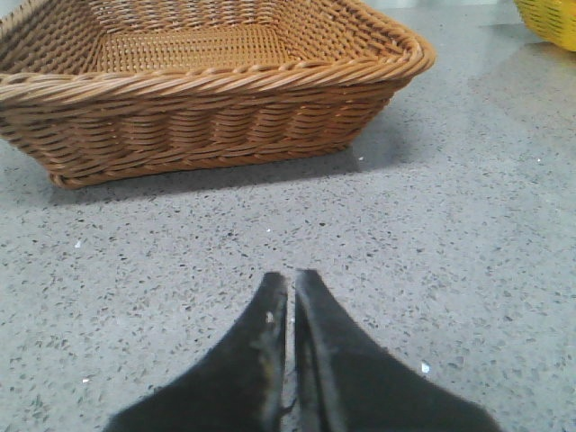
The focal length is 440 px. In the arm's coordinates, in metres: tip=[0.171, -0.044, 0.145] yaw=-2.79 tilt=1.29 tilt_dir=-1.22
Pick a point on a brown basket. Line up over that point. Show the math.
Brown basket: at (119, 89)
Where the gripper would land: (280, 409)
Gap right in the image ~ -0.071 m
Gap up in the image ~ 0.103 m
Image right, in the arm's axes = (cos(yaw), sin(yaw)) = (cos(-2.79), sin(-2.79)) = (-0.939, -0.344)
Image up, in the arm's axes = (-sin(yaw), cos(yaw)) = (0.344, -0.939)
Move = gap right * image right + gap up * image up = -0.071 * (-0.939, -0.344) + 0.103 * (0.344, -0.939) = (0.102, -0.072) m
Goal = tip + move = (0.171, -0.044) + (0.102, -0.072) = (0.273, -0.116) m
Distance to move = sqrt(0.102**2 + (-0.072)**2) = 0.125 m
Lined up before the move (within 0.02 m)? 0.125 >= 0.02, so no
